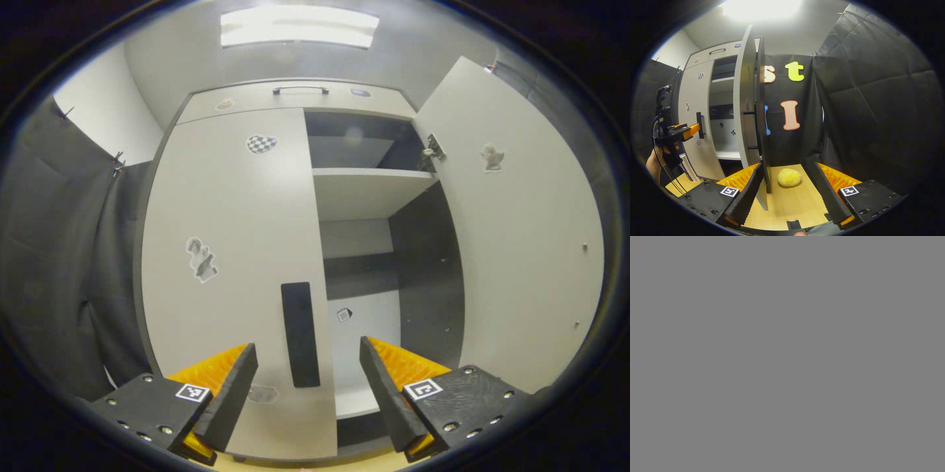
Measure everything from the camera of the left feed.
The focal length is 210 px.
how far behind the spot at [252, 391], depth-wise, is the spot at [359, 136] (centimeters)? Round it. 26 centimeters.
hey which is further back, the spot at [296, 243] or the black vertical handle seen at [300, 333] The spot at [296, 243].
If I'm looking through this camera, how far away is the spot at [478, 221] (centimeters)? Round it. 26 centimeters.
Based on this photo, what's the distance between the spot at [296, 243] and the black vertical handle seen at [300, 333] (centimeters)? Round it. 12 centimeters.
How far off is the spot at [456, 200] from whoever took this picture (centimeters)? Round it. 31 centimeters.
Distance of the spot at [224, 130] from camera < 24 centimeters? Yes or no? No.
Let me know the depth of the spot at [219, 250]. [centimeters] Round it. 24 centimeters.
